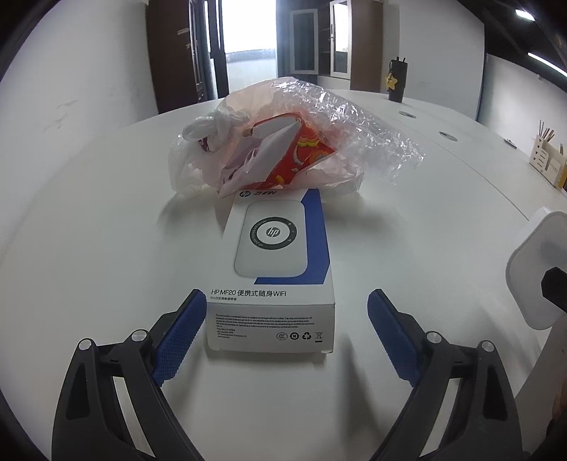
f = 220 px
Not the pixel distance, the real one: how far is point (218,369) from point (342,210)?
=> About 17.9 cm
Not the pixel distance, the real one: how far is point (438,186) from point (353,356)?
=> About 26.7 cm
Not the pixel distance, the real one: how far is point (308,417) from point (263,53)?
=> About 345.3 cm
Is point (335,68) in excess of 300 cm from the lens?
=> No
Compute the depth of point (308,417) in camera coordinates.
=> About 9.1 cm
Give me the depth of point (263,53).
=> About 224.9 cm
